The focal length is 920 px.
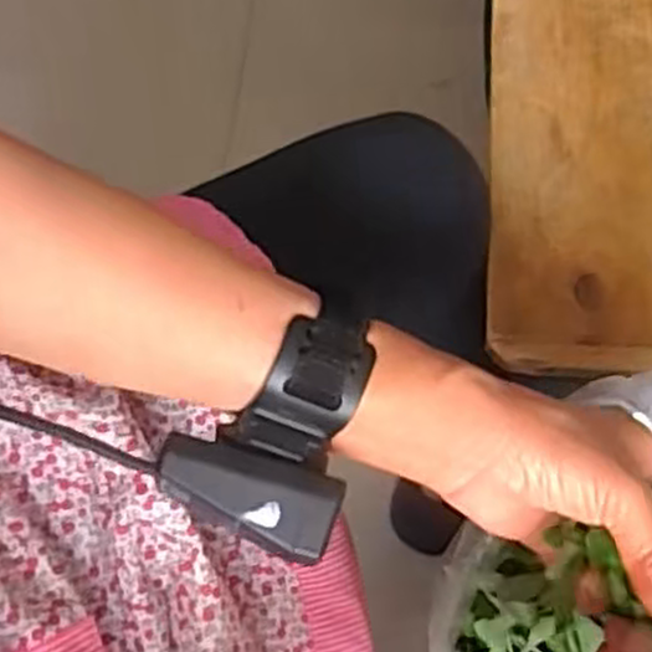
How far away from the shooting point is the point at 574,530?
0.396 m

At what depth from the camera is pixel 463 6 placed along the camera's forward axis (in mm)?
1540

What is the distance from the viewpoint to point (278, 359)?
1.145 feet

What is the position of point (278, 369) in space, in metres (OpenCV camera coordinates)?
(-0.015, 0.015, 0.349)

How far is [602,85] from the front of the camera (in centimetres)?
59.3

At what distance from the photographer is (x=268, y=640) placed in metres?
0.451

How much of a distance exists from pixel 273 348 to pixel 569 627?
0.221 metres

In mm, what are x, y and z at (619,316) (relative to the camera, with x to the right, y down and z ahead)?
(178, -6, 536)

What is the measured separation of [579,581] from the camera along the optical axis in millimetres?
385

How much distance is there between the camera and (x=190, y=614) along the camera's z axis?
0.412m

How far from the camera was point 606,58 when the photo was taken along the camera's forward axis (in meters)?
0.598

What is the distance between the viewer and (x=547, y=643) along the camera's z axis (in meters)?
0.452

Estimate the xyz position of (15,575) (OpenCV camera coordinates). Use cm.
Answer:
(-11.9, 9.7, 39.8)

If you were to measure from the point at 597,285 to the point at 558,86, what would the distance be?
0.147 metres
